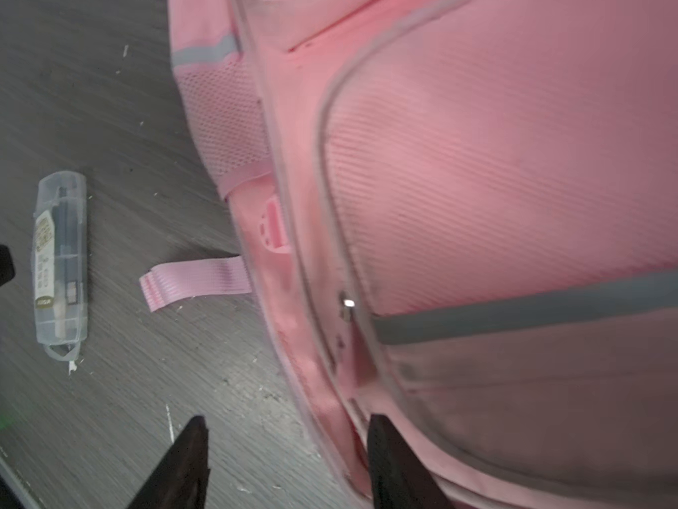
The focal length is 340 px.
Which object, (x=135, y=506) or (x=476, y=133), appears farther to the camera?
(x=476, y=133)

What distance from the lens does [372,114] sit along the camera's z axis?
110 millimetres

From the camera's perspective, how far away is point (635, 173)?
9.7 centimetres

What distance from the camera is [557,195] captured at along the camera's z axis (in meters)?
0.101

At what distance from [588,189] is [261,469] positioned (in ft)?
0.684

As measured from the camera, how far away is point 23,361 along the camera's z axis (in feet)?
0.839

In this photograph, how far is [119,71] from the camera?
0.254 meters

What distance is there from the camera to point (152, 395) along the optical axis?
0.742 feet

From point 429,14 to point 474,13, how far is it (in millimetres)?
13

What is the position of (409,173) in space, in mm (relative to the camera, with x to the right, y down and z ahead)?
(21, -24, 109)

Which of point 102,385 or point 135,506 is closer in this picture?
point 135,506

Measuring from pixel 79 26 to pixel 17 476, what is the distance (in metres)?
0.369

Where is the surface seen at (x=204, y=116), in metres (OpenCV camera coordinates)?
(-0.083, -0.079, 0.193)

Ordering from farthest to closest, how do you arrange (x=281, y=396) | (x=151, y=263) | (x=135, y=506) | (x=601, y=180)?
(x=151, y=263) → (x=281, y=396) → (x=601, y=180) → (x=135, y=506)

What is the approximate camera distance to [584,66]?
0.099 metres

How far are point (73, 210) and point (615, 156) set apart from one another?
1.042 feet

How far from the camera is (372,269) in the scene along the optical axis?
117 millimetres

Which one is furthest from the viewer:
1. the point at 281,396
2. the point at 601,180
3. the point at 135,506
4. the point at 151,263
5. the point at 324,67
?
the point at 151,263

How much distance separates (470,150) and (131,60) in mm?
285

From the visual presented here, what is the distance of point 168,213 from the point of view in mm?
234

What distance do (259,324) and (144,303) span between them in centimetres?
9.4

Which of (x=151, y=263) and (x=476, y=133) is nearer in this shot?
(x=476, y=133)

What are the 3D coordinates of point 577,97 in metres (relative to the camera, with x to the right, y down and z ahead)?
(0.063, -0.040, 0.099)
